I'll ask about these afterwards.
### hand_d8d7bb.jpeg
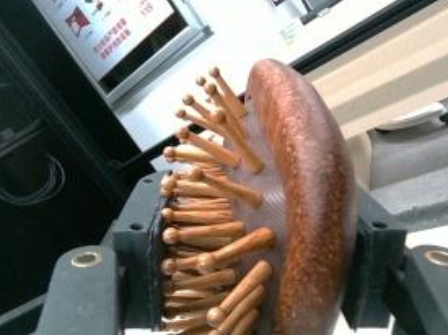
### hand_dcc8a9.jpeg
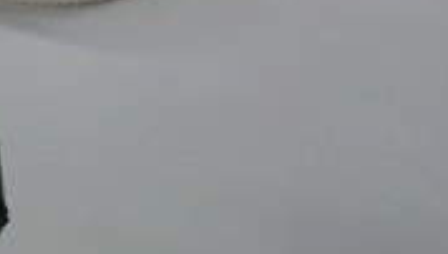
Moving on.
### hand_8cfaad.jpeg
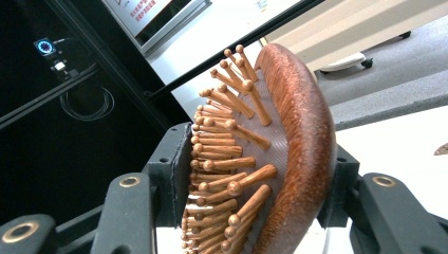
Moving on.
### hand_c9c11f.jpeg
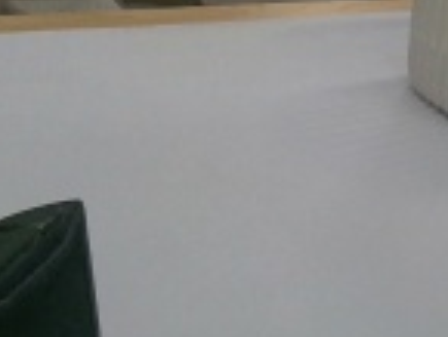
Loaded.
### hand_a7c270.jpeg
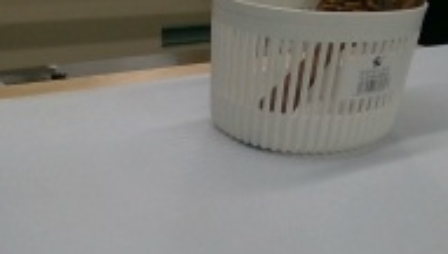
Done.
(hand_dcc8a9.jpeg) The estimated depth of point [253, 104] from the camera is 24.1 cm.
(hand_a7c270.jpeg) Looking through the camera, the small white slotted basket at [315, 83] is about 33.8 cm away.
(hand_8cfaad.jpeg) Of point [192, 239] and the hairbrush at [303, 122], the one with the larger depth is point [192, 239].
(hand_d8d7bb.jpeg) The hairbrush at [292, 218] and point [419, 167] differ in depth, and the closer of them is the hairbrush at [292, 218].
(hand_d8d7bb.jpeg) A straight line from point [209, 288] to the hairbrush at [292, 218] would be 3.2 cm long.
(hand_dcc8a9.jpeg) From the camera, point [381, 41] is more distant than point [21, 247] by 9.9 cm.
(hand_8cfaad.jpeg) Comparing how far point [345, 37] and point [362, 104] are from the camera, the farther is point [362, 104].
